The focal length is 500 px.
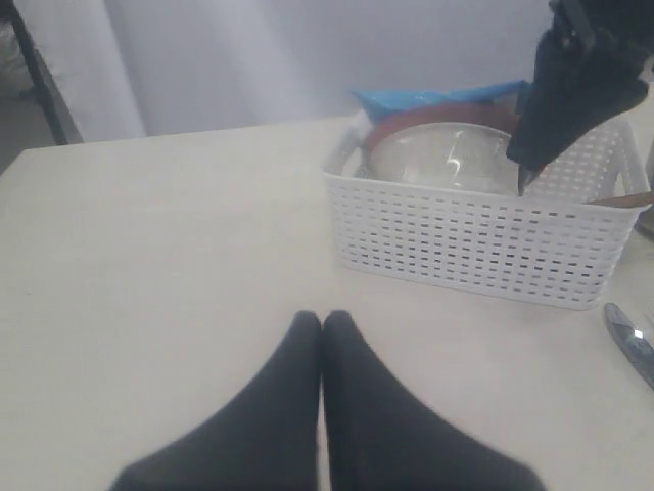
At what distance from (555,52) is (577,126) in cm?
3.7

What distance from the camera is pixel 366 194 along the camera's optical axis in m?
0.367

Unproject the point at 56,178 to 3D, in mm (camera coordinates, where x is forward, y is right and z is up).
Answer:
(597, -316, 52)

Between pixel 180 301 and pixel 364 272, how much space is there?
149 millimetres

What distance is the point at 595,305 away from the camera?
36.3cm

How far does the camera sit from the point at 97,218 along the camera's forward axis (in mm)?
516

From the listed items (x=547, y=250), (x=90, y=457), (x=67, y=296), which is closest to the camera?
(x=90, y=457)

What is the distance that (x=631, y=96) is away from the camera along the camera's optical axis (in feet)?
0.766

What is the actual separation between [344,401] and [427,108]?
0.340m

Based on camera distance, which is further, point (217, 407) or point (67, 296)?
point (67, 296)

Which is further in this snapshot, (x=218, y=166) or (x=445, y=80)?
(x=445, y=80)

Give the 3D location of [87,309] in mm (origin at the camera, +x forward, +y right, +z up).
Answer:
(402, -188, -68)

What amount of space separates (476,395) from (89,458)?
9.13 inches

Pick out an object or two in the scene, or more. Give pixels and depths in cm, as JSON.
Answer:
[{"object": "basket", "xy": [479, 246], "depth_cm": 35.6}]

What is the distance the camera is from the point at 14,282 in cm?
43.7

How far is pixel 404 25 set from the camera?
2.928ft

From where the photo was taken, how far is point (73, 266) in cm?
44.9

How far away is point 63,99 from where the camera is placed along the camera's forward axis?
87.9cm
